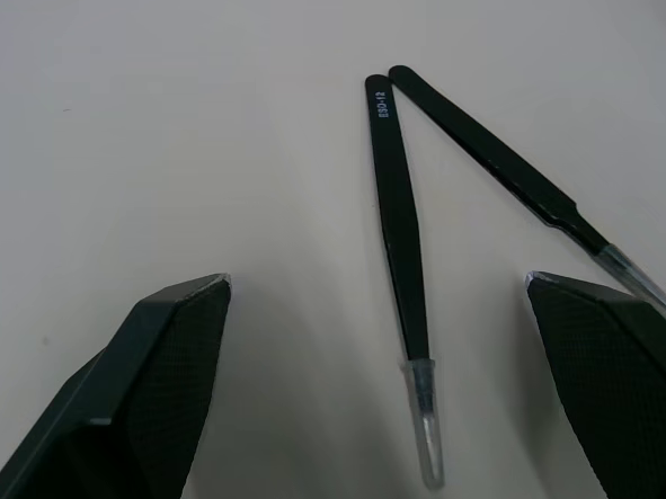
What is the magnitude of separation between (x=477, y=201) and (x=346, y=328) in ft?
0.17

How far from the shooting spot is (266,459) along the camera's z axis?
0.09m

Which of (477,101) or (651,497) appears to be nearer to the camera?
(651,497)

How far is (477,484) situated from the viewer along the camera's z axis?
0.08 metres

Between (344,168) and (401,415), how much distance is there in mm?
65

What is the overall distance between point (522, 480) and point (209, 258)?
82mm

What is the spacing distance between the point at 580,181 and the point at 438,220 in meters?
0.04

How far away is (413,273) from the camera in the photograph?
102 millimetres

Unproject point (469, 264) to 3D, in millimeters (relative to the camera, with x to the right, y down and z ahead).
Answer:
(33, 4, 108)

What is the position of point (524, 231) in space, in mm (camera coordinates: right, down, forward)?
(49, -5, 113)

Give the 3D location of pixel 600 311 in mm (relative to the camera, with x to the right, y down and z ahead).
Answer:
(44, 10, 71)

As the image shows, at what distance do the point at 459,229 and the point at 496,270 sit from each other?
1.4cm

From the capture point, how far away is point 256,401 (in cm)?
9.1

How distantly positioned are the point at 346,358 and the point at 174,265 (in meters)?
0.05

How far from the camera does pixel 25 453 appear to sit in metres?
0.06

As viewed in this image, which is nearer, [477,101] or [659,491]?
[659,491]

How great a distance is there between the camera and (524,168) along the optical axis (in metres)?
0.12

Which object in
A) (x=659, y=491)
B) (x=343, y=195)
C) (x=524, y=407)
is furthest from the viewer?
(x=343, y=195)

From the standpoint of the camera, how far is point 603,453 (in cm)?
7.1

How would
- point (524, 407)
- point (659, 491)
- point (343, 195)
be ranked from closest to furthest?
point (659, 491), point (524, 407), point (343, 195)

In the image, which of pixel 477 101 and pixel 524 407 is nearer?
pixel 524 407

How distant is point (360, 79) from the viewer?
140mm

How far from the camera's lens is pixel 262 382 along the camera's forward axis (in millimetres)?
93
